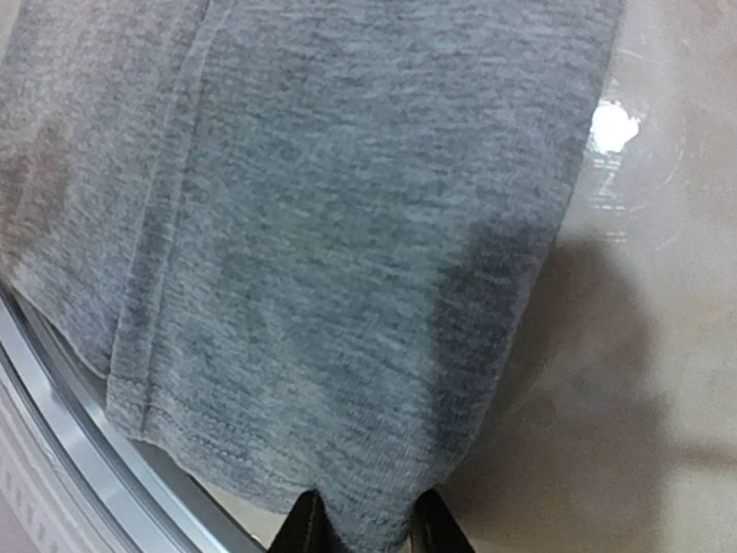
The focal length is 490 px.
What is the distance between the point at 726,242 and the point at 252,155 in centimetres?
9.6

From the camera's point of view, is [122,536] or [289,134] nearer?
[289,134]

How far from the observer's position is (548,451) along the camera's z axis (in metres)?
0.085

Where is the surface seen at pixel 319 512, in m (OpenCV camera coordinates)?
(-0.010, 0.047, 0.091)

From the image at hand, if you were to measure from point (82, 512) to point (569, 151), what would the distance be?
0.663 ft

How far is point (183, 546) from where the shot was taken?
0.131 meters

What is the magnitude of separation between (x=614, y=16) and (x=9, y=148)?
0.196 meters

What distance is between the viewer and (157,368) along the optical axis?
11.6cm

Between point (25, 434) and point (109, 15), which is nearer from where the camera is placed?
point (109, 15)

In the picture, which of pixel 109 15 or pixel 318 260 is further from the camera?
pixel 109 15

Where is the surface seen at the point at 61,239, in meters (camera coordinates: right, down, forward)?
(-0.096, -0.011, 0.133)

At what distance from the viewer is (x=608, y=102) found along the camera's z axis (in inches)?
3.01

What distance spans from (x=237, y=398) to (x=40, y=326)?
10.6 centimetres

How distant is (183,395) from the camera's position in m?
0.112

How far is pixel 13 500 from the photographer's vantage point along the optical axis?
0.187 meters

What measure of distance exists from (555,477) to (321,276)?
61 mm

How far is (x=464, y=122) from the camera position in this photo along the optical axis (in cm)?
8.3

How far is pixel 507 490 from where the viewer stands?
0.089 meters

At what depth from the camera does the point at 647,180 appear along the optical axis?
7.5 cm

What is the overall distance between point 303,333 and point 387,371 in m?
0.019

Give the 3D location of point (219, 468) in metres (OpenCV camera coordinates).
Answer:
(-0.035, 0.046, 0.108)

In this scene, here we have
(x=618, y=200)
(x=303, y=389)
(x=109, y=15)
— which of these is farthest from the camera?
(x=109, y=15)

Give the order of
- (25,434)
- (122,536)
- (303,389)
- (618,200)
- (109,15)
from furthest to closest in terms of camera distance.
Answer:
(25,434)
(122,536)
(109,15)
(303,389)
(618,200)
